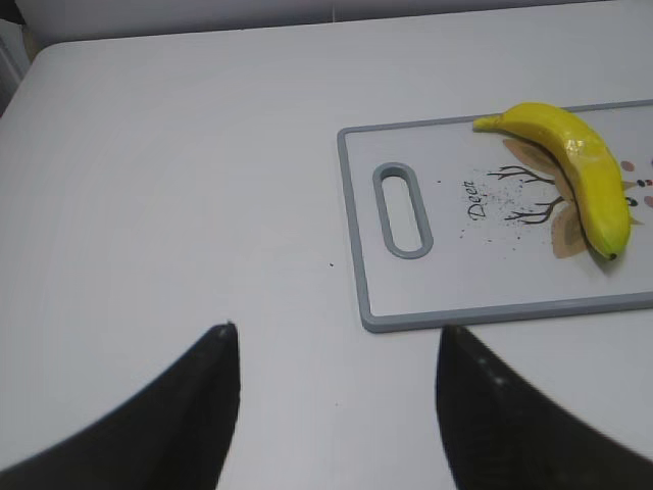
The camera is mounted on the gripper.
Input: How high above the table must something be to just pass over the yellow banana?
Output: 3.7 centimetres
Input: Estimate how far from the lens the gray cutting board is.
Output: 41.4 centimetres
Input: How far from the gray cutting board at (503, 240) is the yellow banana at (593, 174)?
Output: 9.2 centimetres
